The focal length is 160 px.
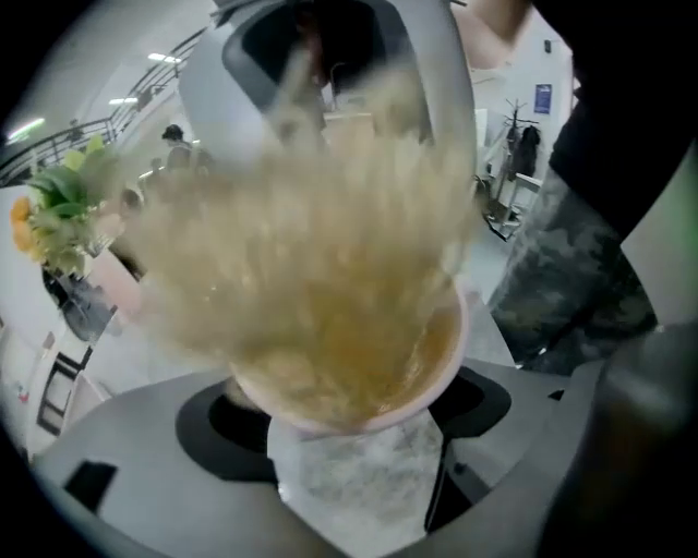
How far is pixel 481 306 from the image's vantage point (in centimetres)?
14.5
